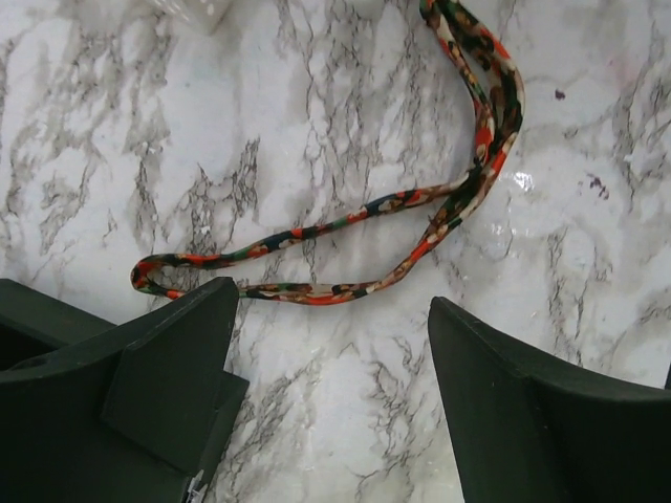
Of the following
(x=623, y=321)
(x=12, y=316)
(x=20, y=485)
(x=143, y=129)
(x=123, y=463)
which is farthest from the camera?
(x=143, y=129)

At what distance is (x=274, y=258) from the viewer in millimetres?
350

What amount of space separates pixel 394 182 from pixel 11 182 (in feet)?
1.140

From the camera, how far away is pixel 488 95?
13.14 inches

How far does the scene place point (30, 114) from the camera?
0.372 meters

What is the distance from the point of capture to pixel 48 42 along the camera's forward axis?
0.374m

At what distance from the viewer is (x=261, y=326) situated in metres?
0.348

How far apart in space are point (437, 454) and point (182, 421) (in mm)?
281

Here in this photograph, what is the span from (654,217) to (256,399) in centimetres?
36.2

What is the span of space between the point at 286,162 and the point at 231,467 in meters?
0.264

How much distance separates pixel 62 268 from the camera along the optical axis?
363 millimetres

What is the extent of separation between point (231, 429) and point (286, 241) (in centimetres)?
16.4

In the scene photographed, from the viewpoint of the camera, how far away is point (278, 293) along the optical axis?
330 mm

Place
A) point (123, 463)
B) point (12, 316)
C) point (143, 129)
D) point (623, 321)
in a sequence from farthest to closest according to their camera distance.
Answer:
point (143, 129) → point (623, 321) → point (12, 316) → point (123, 463)

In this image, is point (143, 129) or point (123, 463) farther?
point (143, 129)

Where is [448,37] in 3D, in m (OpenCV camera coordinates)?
(0.086, -0.171, 0.318)

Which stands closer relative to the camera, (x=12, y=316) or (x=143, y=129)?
(x=12, y=316)

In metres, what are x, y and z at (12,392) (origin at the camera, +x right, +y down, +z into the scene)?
(-0.046, 0.019, 0.058)

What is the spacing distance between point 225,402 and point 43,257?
225mm

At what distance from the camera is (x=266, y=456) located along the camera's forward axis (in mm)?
343

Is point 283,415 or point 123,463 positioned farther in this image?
point 283,415

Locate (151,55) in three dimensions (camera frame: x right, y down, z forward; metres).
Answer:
(-0.168, -0.181, 0.366)

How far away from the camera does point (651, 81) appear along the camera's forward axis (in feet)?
1.101
